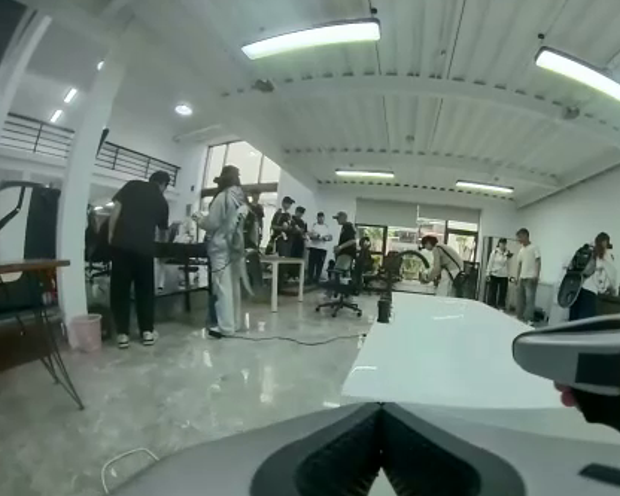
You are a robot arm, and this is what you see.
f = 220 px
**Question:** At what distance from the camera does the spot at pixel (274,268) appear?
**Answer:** The spot at pixel (274,268) lies at roughly 3.23m from the camera.

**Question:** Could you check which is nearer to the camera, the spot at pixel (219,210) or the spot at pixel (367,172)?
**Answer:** Out of the spot at pixel (219,210) and the spot at pixel (367,172), closest to the camera is the spot at pixel (219,210).

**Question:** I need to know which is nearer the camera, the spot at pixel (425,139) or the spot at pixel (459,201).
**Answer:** In the comparison between the spot at pixel (425,139) and the spot at pixel (459,201), the closer to the camera is the spot at pixel (425,139).

